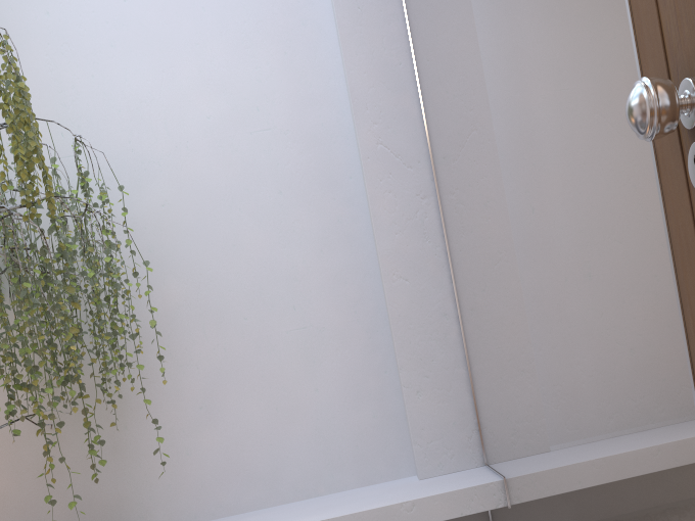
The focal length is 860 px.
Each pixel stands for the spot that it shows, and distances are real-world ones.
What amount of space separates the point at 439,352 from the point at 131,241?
1289 millimetres

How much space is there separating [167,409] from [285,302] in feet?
2.17

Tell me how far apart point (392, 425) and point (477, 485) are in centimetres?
77

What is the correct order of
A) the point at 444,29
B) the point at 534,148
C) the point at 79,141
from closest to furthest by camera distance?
1. the point at 534,148
2. the point at 444,29
3. the point at 79,141

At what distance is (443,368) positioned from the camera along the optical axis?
366 cm

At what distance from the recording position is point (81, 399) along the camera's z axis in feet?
12.7

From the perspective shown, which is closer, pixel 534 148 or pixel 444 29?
pixel 534 148

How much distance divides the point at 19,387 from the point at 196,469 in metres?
0.82

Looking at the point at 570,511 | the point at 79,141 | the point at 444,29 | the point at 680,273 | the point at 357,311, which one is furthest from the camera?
the point at 357,311

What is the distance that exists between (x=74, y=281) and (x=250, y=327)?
2.32ft

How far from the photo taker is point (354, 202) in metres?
3.95

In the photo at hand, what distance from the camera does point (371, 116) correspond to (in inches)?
150

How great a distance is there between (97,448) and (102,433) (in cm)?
7

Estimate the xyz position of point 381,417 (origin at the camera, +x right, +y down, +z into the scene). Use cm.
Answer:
(15, 69, 382)

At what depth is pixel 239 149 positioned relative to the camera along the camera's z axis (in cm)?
399

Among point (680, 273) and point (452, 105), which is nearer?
point (680, 273)

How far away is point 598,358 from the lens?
5.18 ft

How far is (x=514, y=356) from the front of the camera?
8.17ft

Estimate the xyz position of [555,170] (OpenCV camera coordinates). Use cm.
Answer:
(41, -18, 170)

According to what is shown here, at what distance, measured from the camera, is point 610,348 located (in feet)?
4.88

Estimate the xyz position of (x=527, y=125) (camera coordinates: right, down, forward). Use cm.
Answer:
(38, -30, 189)

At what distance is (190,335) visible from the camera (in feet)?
12.7

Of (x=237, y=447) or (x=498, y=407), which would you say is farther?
(x=237, y=447)
